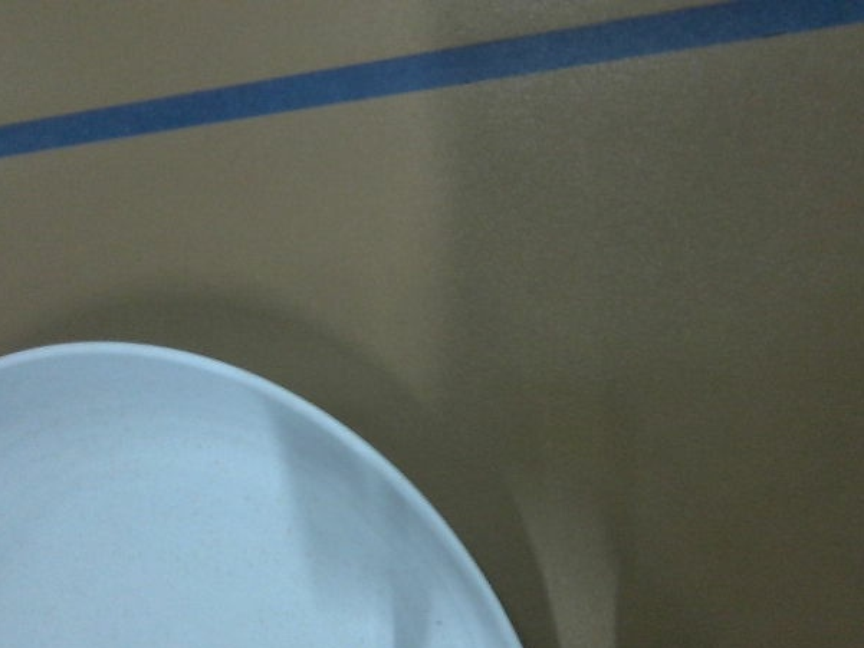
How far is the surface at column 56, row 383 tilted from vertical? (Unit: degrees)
51

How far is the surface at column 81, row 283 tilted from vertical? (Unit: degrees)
90

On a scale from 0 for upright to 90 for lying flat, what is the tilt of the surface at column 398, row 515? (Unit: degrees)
52

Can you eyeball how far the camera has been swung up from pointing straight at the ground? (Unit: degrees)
14

